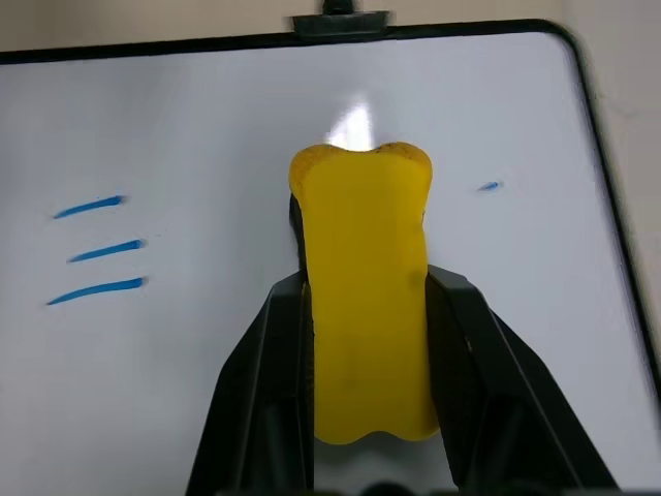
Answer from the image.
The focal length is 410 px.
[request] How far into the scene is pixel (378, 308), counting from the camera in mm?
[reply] 90 mm.
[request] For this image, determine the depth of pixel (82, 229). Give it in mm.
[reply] 117 mm.
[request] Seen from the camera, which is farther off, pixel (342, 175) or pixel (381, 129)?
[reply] Pixel (381, 129).
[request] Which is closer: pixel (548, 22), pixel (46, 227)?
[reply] Pixel (46, 227).
